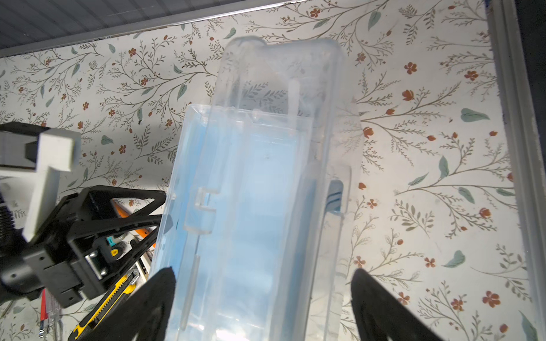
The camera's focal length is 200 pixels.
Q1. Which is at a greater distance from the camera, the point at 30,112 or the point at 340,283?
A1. The point at 30,112.

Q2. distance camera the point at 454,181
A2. 26.9 centimetres.

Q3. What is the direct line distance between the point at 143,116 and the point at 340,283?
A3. 42.7 centimetres.

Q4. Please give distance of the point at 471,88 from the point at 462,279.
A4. 23.3 centimetres.

